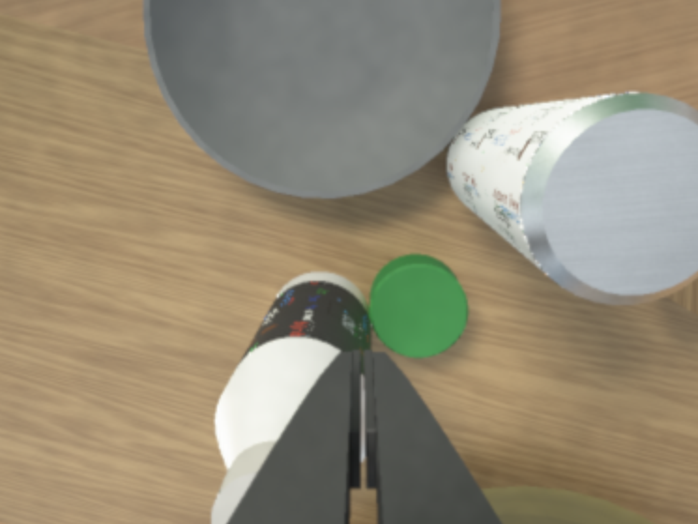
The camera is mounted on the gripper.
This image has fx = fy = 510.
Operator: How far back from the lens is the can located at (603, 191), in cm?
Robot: 11.9 centimetres
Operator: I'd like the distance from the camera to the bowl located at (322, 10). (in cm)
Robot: 22.8 centimetres
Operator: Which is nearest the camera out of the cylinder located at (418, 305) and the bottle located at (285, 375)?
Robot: The bottle
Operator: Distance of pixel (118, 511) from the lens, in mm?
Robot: 313 millimetres
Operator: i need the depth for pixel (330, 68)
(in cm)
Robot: 23.6 centimetres
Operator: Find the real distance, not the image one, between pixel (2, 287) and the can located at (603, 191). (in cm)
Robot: 29.5 centimetres
